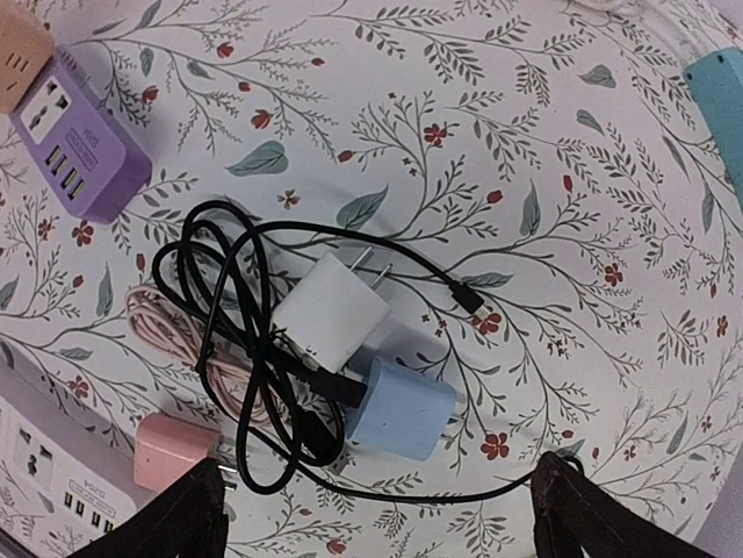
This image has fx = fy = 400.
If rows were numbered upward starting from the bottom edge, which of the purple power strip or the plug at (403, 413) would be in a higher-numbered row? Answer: the purple power strip
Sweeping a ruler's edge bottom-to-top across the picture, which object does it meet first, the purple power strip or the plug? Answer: the plug
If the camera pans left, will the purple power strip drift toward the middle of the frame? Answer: yes
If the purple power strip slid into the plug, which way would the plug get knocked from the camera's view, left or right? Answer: right
